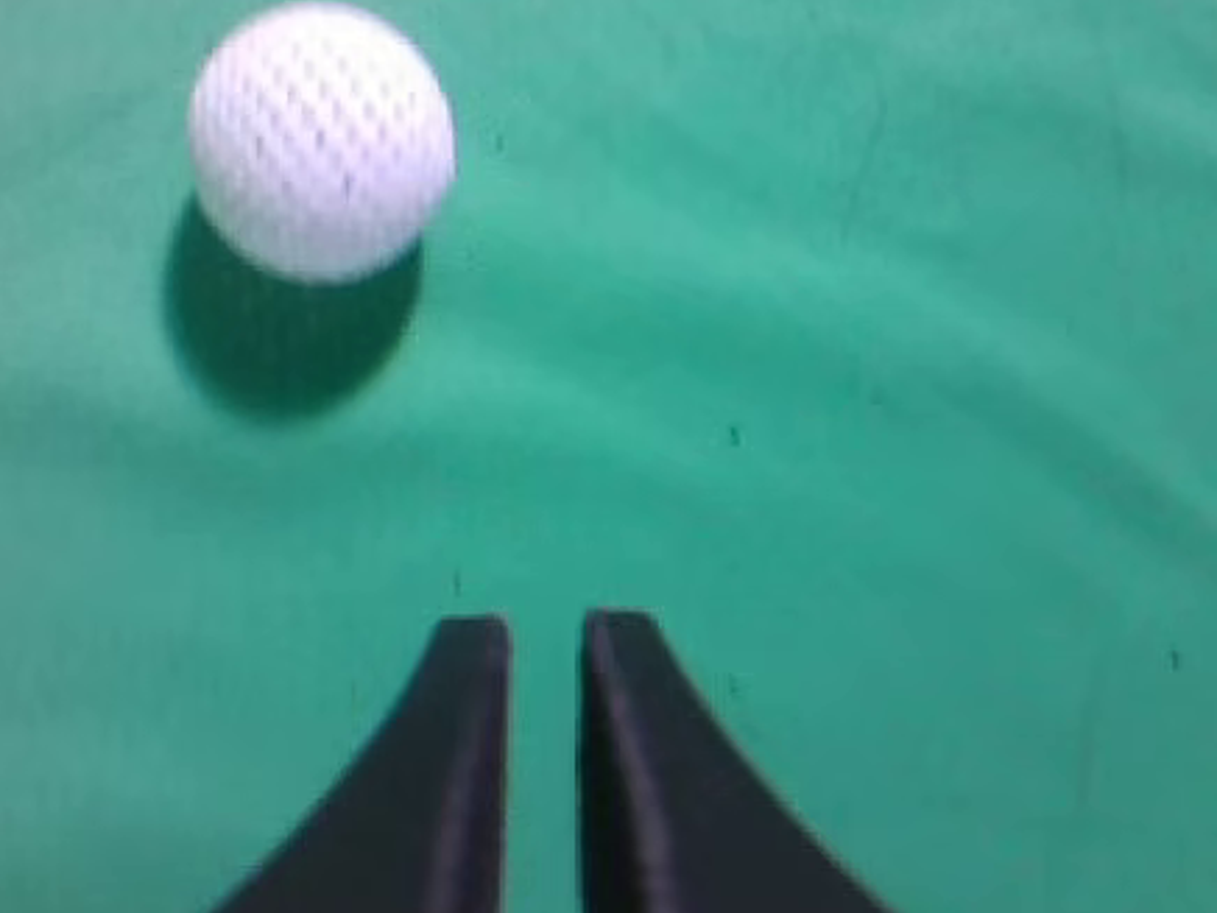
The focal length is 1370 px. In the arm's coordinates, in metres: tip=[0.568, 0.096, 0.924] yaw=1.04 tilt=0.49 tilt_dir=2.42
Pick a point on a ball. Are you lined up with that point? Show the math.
Ball: pixel (322, 132)
Spot straight below the gripper: (481, 622)
Gap right in the image ≈ -0.025 m
Gap up in the image ≈ 0.070 m
Image right, in the arm's axes = (cos(yaw), sin(yaw)) = (cos(1.04), sin(1.04)) = (0.506, 0.862)
Image up, in the arm's axes = (-sin(yaw), cos(yaw)) = (-0.862, 0.506)
Move = gap right · image right + gap up · image up = -0.025 · (0.506, 0.862) + 0.070 · (-0.862, 0.506) = (-0.073, 0.014) m
Goal = tip + move = (0.568, 0.096) + (-0.073, 0.014) = (0.495, 0.110) m
Length of the move = √((-0.073)² + 0.014²) = 0.074 m
Lined up (within 0.02 m)? 0.074 ≥ 0.02, so no
